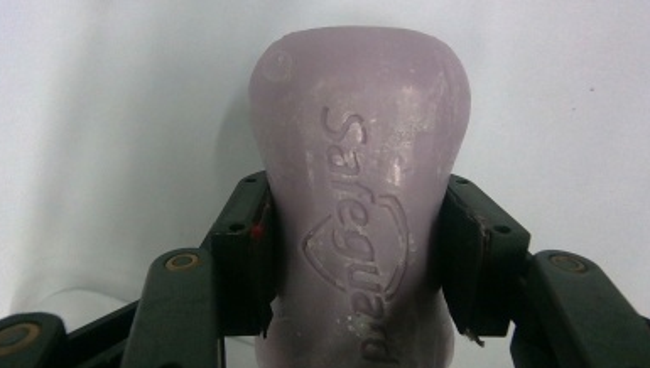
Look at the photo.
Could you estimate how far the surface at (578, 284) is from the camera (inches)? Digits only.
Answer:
2.4
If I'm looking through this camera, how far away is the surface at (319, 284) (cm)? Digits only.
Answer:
7.2
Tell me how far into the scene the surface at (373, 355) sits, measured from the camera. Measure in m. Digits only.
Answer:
0.071
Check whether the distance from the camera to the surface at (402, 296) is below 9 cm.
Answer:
Yes
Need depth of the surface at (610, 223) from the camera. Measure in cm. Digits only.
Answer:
12.8
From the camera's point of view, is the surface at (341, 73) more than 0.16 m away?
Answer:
No
